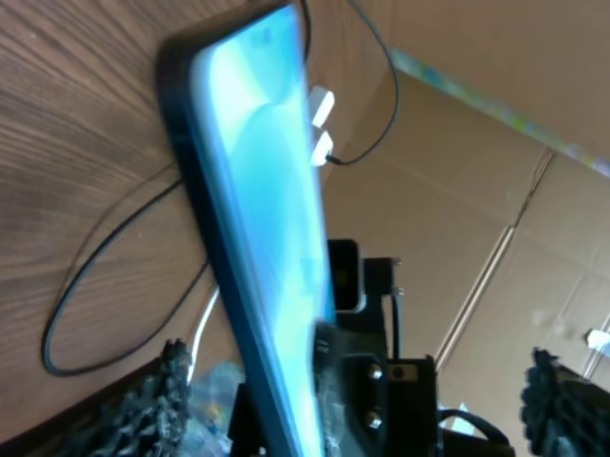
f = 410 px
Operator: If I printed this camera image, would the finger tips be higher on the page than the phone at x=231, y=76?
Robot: no
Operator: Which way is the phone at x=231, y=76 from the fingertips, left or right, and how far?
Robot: left 0.8 in
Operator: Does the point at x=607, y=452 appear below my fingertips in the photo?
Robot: yes
